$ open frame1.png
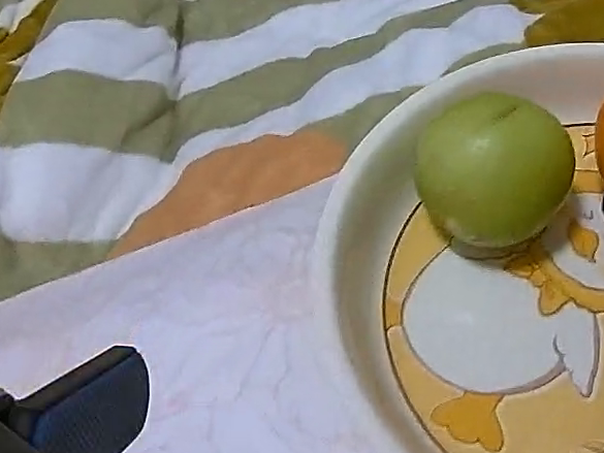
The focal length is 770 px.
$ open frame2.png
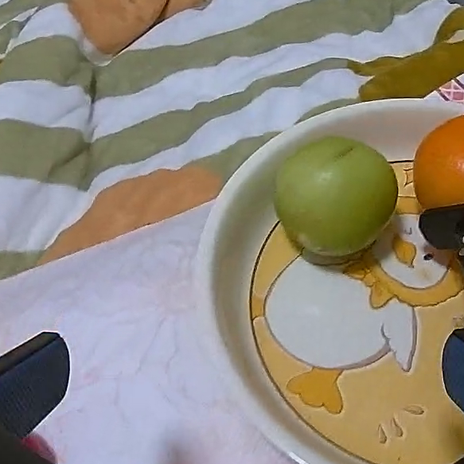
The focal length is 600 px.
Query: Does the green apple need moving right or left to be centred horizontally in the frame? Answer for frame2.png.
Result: Left
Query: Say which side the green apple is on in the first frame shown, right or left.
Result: Right
